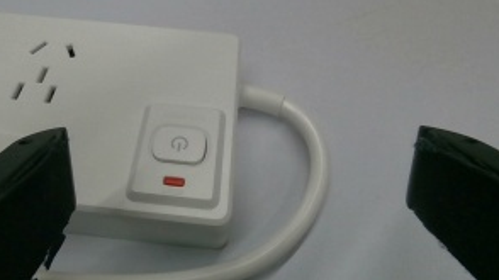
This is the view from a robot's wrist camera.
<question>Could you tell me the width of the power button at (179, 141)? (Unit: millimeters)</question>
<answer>Maybe 18 mm.</answer>
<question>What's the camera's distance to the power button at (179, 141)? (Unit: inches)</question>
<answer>5.0 in, roughly.</answer>
